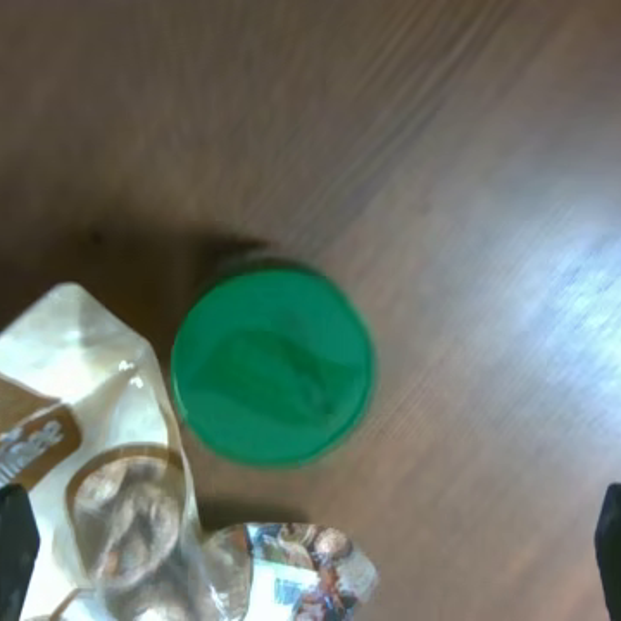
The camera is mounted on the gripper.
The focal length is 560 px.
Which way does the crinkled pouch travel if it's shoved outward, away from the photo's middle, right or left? Left.
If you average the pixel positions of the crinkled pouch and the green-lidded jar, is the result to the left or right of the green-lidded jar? Left.
